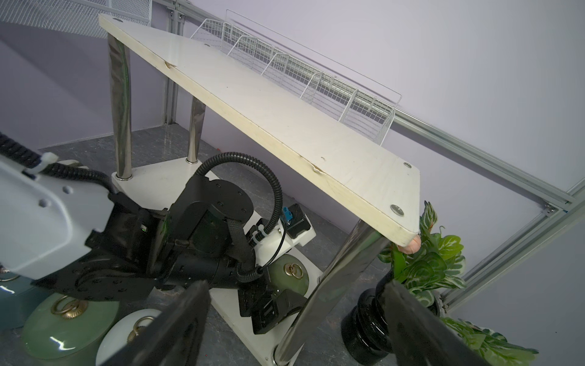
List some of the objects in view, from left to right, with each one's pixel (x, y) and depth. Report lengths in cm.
black glossy vase: [364, 336], 38.5 cm
white wire rack: [371, 116], 56.2 cm
green leafy plant: [439, 262], 26.9 cm
green leafy plant: [493, 346], 24.0 cm

